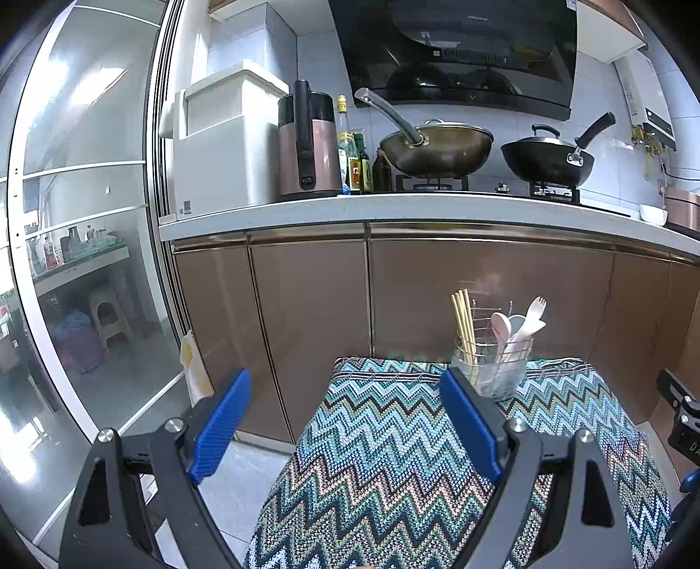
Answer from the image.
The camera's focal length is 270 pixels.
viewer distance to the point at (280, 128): 51 centimetres
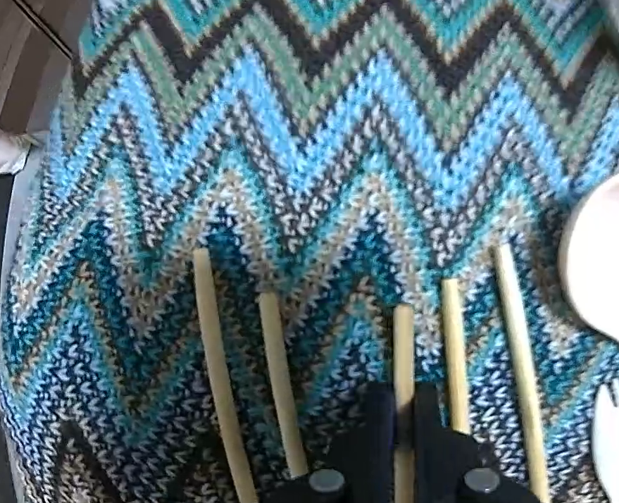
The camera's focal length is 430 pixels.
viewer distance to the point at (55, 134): 14 centimetres
